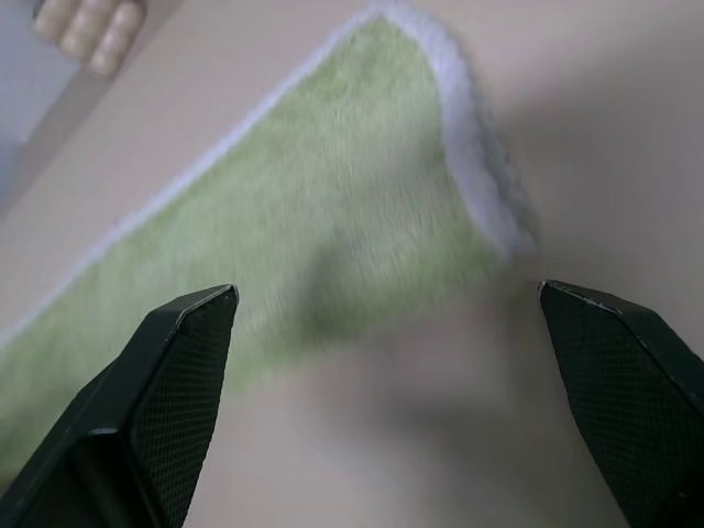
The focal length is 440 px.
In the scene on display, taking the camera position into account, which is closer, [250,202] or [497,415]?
[497,415]

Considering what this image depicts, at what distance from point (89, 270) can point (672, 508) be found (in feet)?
0.985

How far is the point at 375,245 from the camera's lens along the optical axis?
12.6 centimetres

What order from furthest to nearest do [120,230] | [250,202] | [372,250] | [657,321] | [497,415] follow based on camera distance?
[120,230] > [250,202] > [372,250] > [497,415] > [657,321]

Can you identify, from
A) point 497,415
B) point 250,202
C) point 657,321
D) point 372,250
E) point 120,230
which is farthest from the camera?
point 120,230

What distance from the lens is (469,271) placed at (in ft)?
0.353

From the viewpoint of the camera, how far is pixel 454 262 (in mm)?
110

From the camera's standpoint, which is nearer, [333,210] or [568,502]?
[568,502]

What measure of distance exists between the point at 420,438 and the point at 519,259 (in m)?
0.049

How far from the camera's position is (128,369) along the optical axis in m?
0.062

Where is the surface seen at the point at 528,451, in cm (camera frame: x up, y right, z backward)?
(-3.9, 3.7, -8.8)

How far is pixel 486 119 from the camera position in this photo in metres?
0.116

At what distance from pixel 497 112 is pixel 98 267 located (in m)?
0.247

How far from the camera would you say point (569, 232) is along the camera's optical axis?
9.5 cm

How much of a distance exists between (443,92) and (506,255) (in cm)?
5.6

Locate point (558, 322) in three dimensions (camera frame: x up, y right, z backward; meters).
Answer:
(-0.012, 0.044, -0.090)

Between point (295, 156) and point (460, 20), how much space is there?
2.86 inches

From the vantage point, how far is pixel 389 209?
126 millimetres

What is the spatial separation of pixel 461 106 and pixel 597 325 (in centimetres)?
7.3

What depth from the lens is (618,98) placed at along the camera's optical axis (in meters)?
0.097

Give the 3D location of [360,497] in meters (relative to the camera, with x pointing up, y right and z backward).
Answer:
(-0.058, 0.003, -0.107)

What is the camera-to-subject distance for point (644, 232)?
3.42 inches

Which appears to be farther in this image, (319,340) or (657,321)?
(319,340)
